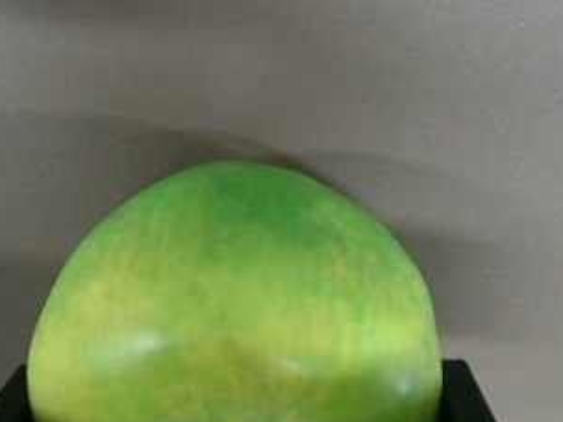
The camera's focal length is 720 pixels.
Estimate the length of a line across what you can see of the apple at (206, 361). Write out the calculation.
Physical size ≈ 7.5 cm
Opposite edges: (28, 361), (439, 361)
Size in pixels = 439 - 28 = 411 px
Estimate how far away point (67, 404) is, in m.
0.12
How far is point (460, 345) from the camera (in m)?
0.19
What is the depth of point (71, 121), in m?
0.17
